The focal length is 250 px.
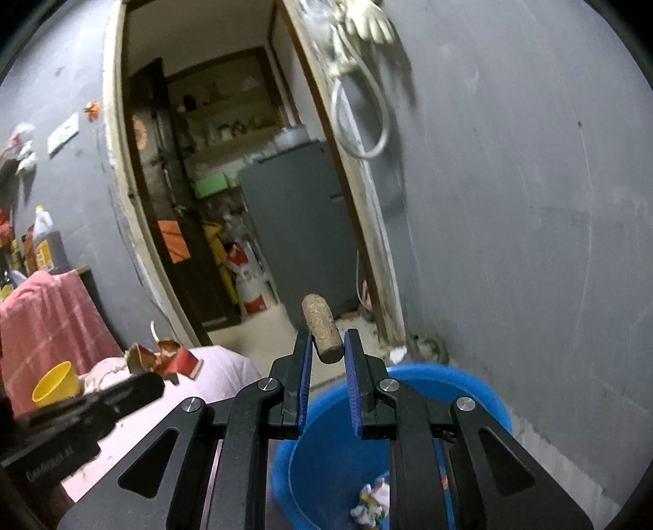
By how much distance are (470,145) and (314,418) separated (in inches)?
22.75

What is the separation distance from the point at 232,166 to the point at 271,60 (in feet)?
3.17

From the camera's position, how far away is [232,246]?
157.9 cm

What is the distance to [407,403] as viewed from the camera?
6.7 centimetres

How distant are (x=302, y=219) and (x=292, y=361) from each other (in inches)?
40.36

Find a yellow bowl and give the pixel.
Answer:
[55, 383]

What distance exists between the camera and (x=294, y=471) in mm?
230

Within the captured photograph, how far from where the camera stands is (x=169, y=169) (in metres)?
1.24

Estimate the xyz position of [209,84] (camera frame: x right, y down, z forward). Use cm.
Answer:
(-92.9, -153.5, 146.5)

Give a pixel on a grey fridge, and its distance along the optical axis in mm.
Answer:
[294, 228], 1079 mm

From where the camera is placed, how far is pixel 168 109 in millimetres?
1141

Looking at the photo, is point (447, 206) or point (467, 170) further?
point (447, 206)

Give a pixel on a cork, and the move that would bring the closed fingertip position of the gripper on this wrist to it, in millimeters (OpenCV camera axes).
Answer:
(321, 328), offset (-2, -9, -9)

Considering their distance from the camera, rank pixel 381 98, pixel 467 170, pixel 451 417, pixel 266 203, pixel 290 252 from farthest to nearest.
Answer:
pixel 290 252 > pixel 266 203 > pixel 381 98 > pixel 467 170 > pixel 451 417

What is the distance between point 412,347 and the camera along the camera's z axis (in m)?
0.88

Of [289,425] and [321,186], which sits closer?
[289,425]

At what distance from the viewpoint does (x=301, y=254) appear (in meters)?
1.12

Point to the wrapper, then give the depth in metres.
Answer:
(163,359), 0.126 metres

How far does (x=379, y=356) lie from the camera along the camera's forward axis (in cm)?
93.0

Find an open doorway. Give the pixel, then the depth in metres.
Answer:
(229, 204), 1.637 metres

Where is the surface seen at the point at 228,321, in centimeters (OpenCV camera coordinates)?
(-62.8, 32.5, 155.2)

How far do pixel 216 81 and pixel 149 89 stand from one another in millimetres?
647
